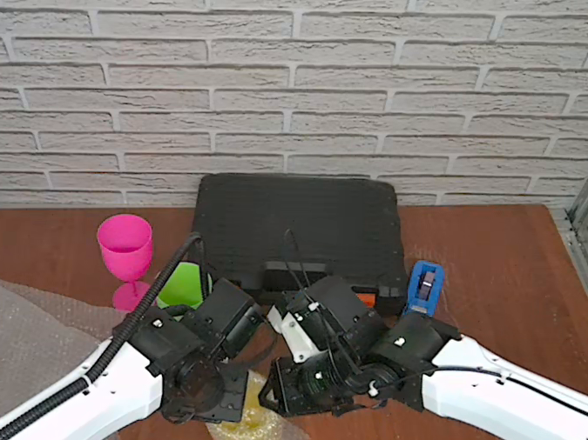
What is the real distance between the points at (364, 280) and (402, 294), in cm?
6.7
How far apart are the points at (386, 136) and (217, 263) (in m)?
0.39
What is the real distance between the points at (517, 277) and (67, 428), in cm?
90.3
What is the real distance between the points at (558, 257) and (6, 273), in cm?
100.9
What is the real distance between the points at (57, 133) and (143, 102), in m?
0.18
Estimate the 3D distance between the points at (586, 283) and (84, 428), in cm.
99.8
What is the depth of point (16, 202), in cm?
126.6
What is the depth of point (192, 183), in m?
1.21
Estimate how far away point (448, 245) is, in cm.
117.6
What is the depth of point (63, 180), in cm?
121.4
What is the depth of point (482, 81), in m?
1.06
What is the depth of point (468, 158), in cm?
117.4
